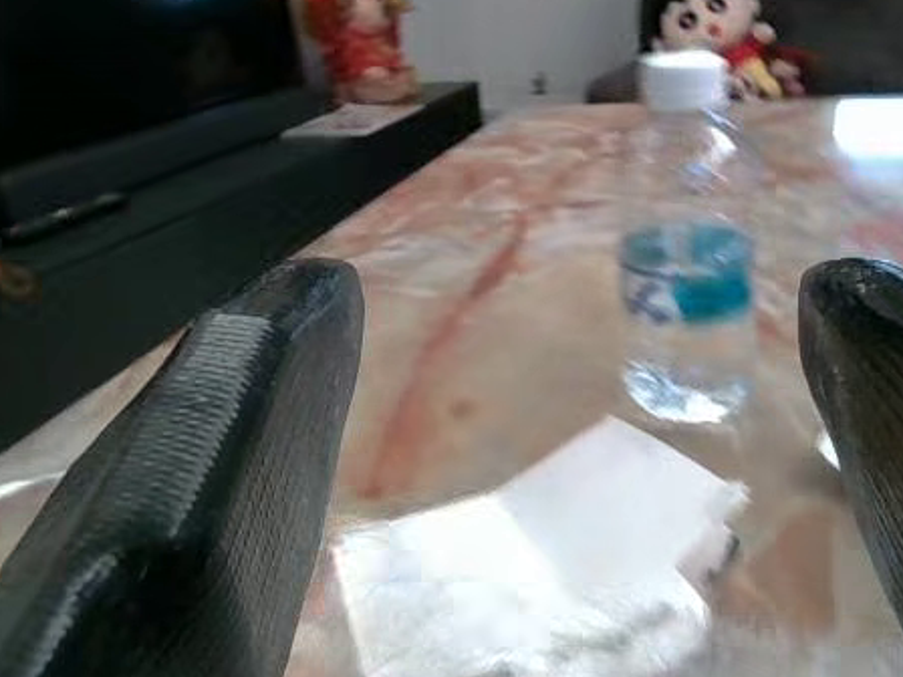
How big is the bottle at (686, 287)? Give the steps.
True span ~ 13.7 cm
Opposite edges: (684, 422), (692, 51)
Span in pixels = sqrt((692 - 684)**2 + (422 - 51)**2) = 371 px
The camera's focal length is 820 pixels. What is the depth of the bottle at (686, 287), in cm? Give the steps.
Depth = focal length * true span / span in pixels = 820 * 13.7 / 371 = 30.3 cm
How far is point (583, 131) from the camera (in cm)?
79.6
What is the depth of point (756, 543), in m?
0.245
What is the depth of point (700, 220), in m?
0.283
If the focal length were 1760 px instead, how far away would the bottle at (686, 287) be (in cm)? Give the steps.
Depth = focal length * true span / span in pixels = 1760 * 13.7 / 371 = 65.0 cm
